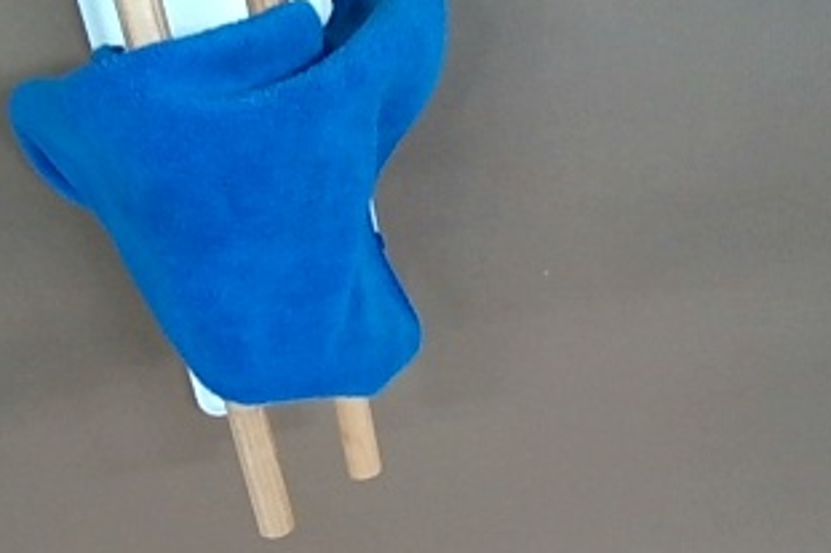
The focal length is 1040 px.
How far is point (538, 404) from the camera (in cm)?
55.0
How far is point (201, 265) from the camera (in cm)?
35.5
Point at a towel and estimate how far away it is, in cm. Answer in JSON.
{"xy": [223, 153], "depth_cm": 33.3}
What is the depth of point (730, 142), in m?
0.50
